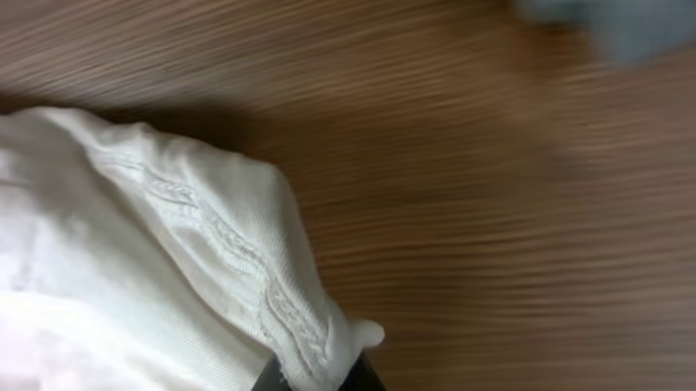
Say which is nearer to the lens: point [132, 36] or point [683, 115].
Point [683, 115].
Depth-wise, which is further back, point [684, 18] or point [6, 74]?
Point [6, 74].
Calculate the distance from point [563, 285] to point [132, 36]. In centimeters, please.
17.7 centimetres.
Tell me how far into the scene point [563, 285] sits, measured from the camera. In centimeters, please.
14.4 centimetres.
